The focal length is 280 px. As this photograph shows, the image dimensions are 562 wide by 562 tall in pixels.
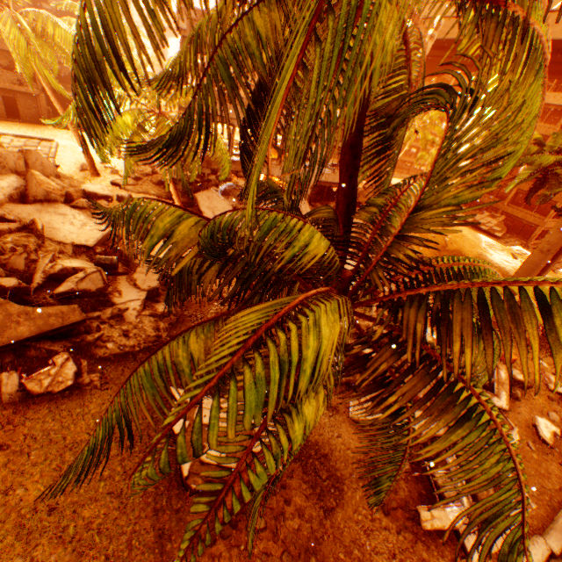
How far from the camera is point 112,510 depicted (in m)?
6.26

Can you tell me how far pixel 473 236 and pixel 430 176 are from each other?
38.2 m

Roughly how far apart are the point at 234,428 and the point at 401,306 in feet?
7.11

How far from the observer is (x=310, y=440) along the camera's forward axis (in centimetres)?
891

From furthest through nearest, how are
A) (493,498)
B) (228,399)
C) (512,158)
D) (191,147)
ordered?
(512,158), (191,147), (493,498), (228,399)

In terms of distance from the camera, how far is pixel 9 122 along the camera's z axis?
1109 inches

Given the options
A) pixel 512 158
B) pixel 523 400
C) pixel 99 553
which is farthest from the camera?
pixel 523 400

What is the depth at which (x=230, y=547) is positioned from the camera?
6.39 m

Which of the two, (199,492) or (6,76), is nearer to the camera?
(199,492)

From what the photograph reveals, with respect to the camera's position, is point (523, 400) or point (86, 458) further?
point (523, 400)

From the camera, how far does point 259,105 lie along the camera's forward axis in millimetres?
4160

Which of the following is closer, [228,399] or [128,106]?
[228,399]

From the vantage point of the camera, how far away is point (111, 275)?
1238 cm

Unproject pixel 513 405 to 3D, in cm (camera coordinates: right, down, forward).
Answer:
(986, 528, 1193)

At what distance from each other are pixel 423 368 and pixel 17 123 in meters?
41.7

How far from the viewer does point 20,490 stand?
237 inches

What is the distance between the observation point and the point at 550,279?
1.72m

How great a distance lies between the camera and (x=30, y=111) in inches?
1131

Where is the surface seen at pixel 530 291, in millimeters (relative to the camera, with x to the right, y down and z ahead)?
(1716, 69, 1930)

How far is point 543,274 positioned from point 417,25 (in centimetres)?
3239

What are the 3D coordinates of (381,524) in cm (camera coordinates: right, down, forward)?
(274, 665, 767)

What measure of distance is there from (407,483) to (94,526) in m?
8.29

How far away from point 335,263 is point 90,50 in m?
3.08
